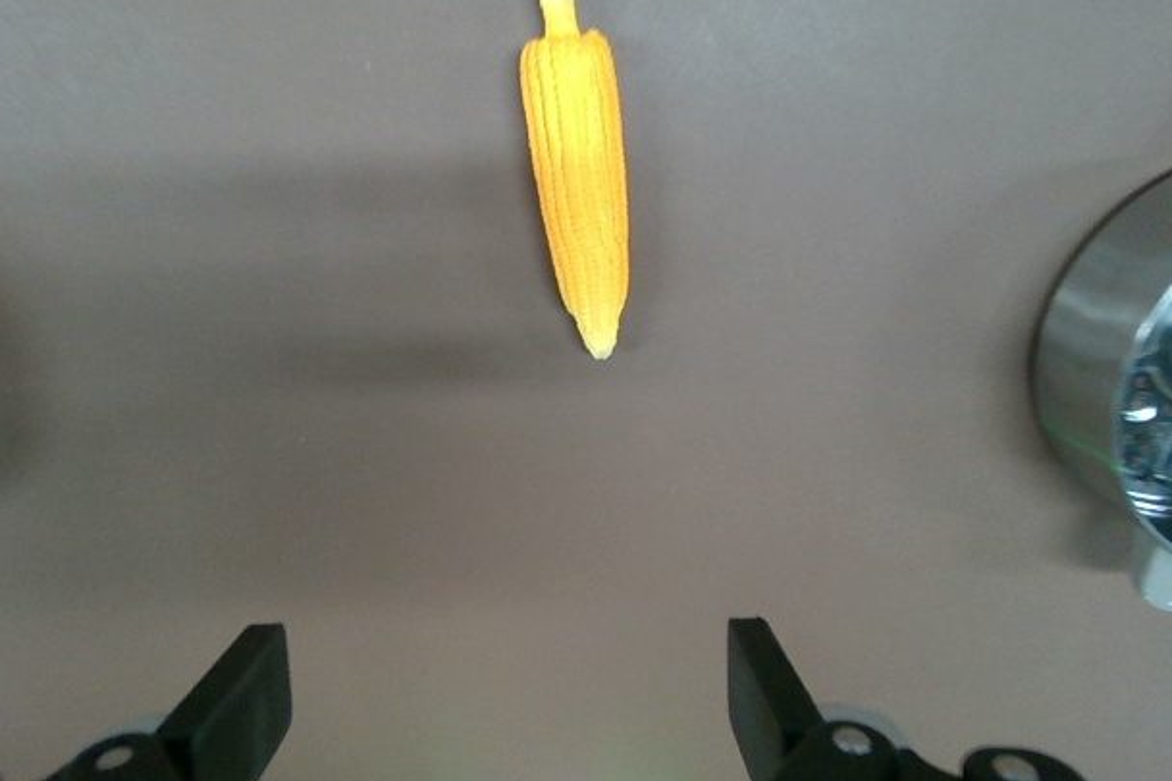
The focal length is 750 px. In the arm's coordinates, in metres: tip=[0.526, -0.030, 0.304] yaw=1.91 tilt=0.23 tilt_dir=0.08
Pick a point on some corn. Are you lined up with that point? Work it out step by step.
Corn: pixel (569, 93)
Going straight down, the gripper lands at: (563, 304)
Gap right in the image ≈ 0.005 m
Gap up in the image ≈ 0.113 m
Image right, in the arm's axes = (cos(yaw), sin(yaw)) = (cos(1.91), sin(1.91)) = (-0.333, 0.943)
Image up, in the arm's axes = (-sin(yaw), cos(yaw)) = (-0.943, -0.333)
Move = gap right * image right + gap up * image up = 0.005 * (-0.333, 0.943) + 0.113 * (-0.943, -0.333) = (-0.108, -0.033) m
Goal = tip + move = (0.526, -0.030) + (-0.108, -0.033) = (0.418, -0.063) m
Distance to move = sqrt((-0.108)^2 + (-0.033)^2) = 0.113 m
Lined up (within 0.02 m)? 0.113 >= 0.02, so no
